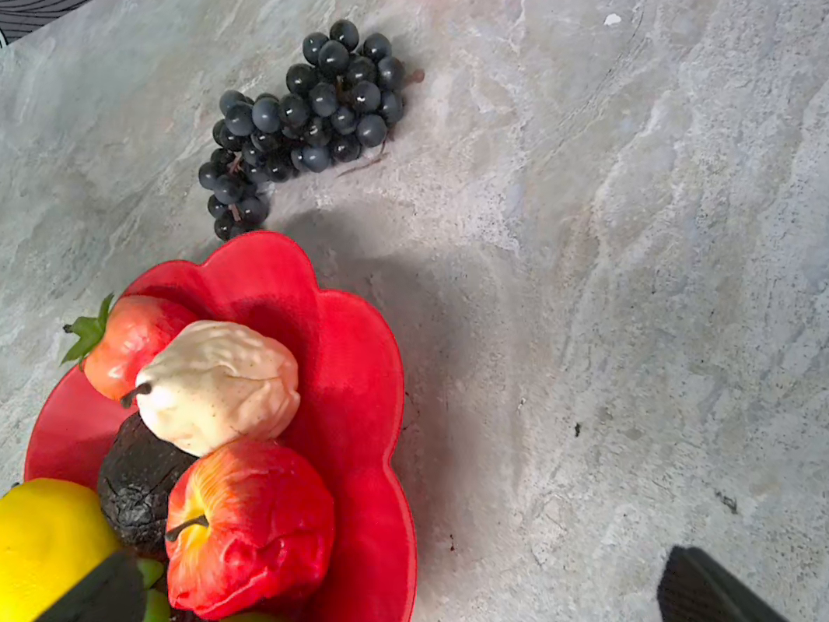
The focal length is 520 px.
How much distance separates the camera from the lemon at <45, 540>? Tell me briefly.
Looks like 25.0 cm.
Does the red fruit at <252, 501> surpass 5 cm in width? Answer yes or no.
Yes.
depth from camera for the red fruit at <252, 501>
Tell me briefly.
21.8 cm.
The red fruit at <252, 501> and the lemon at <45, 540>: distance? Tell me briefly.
approx 11.7 cm
